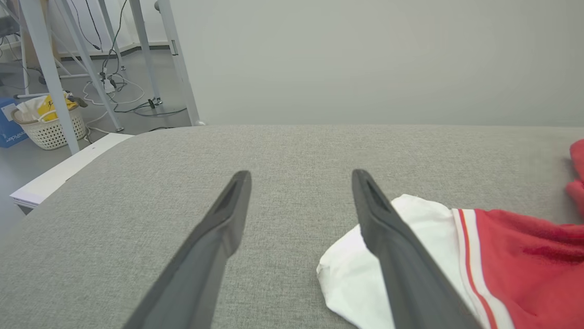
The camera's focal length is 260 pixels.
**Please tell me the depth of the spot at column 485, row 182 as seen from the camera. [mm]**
Somewhere near 269 mm.

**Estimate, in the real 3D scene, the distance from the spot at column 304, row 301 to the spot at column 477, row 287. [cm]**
Just about 12.2 cm.

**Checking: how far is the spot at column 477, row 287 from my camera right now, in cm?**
Close to 17.4 cm.

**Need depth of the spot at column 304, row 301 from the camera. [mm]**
Estimated at 180 mm.

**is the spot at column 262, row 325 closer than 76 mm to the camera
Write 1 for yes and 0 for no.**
0

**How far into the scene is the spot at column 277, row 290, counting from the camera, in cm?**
Roughly 18.7 cm from the viewpoint.

